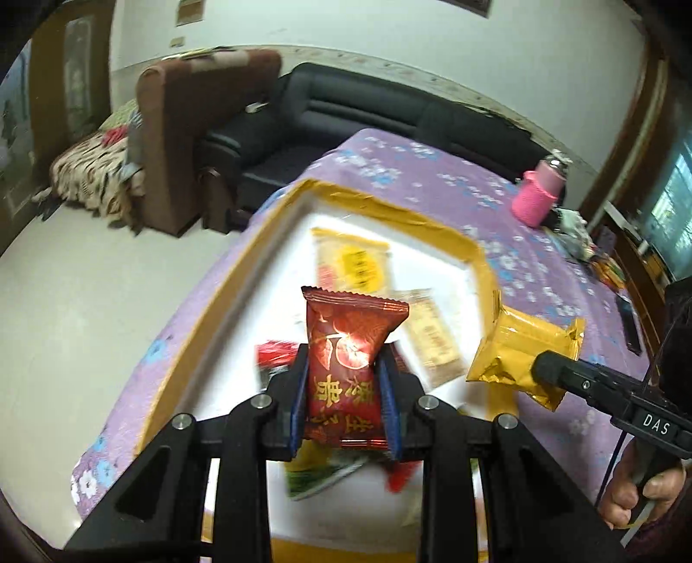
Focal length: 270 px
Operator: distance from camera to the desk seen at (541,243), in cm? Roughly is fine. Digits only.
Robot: 43
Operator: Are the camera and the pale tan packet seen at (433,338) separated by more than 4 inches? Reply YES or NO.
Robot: YES
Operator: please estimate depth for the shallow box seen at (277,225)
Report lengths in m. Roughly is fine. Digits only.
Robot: 0.23
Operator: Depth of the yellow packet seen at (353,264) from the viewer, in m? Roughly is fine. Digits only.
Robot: 0.23
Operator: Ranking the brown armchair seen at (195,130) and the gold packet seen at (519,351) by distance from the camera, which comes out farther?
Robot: brown armchair
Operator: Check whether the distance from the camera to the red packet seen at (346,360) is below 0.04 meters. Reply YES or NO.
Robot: NO
